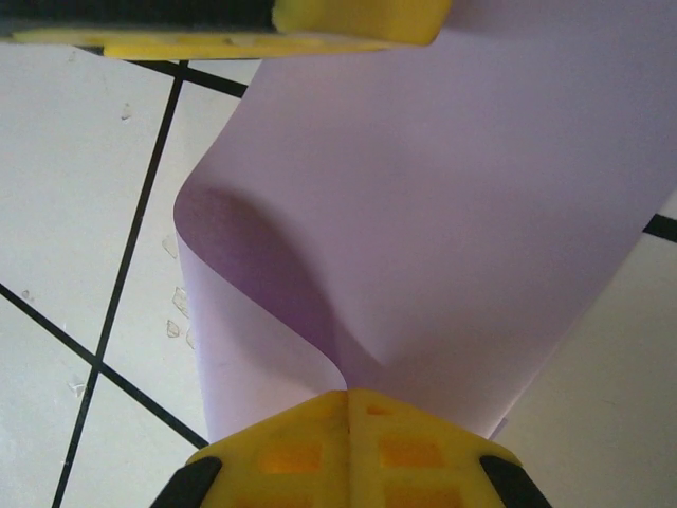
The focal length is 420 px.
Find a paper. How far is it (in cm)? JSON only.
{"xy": [405, 219], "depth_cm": 9.8}
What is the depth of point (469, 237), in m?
0.09
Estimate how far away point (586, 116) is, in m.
0.08
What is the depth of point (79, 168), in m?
0.14
